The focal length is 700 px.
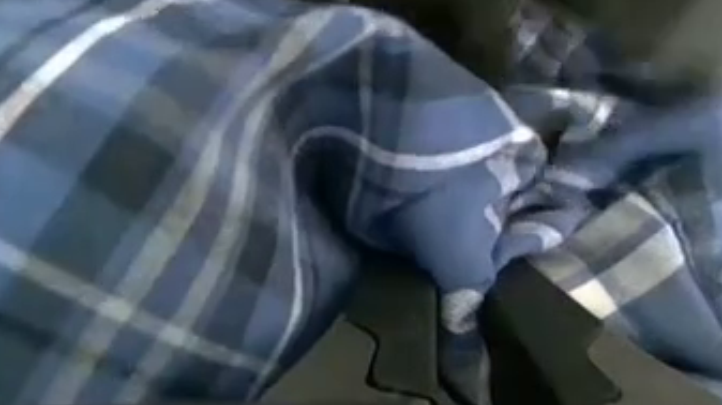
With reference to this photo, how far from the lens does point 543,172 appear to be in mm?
106

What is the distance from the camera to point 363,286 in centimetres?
8.6

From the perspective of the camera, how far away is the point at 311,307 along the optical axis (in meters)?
0.093

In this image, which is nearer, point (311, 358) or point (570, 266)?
point (311, 358)

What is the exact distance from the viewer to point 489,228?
92 mm

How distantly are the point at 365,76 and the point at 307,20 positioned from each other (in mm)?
11

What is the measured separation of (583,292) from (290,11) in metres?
0.059

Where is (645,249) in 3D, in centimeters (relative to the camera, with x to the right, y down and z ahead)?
(4.4, 0.7, 10.6)

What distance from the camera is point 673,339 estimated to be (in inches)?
4.07

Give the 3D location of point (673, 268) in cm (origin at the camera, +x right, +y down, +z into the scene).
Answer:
(4.8, 1.0, 10.5)

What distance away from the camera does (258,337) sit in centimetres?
8.9

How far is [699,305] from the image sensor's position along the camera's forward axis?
104 millimetres

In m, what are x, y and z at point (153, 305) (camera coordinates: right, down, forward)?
(-0.024, 0.012, 0.084)

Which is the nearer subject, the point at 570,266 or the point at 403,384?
the point at 403,384

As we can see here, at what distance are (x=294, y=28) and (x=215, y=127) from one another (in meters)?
0.017

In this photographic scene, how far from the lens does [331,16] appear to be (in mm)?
92

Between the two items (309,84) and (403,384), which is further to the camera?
(309,84)

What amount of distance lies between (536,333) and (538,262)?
0.032 meters

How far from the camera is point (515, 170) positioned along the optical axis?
0.098 metres
